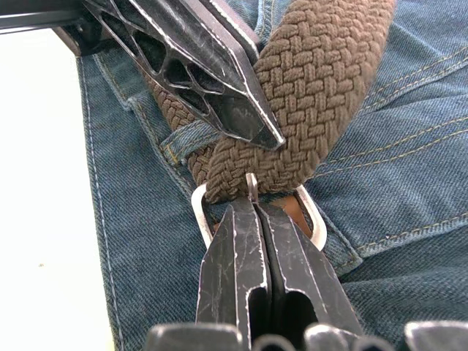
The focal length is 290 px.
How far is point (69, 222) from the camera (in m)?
0.122
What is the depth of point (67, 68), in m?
0.170
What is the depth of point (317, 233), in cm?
9.6
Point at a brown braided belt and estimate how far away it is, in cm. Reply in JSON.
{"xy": [316, 66], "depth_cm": 8.2}
